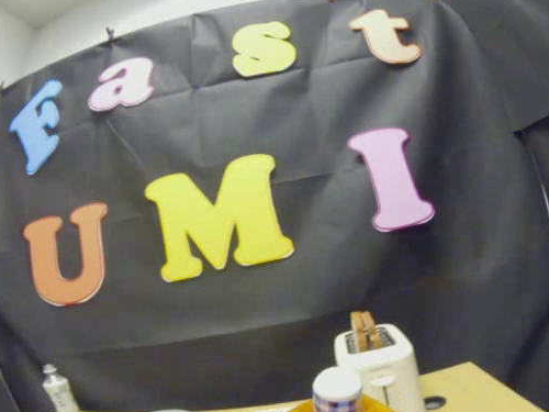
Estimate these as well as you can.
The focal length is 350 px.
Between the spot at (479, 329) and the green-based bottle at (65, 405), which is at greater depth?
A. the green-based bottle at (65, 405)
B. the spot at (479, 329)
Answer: B
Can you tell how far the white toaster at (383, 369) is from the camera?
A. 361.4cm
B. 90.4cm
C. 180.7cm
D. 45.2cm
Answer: D
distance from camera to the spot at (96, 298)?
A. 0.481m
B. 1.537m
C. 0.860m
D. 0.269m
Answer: C
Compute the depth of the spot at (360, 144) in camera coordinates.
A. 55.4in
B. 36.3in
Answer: B
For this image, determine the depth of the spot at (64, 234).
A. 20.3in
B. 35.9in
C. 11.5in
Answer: B
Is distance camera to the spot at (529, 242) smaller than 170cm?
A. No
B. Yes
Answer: B
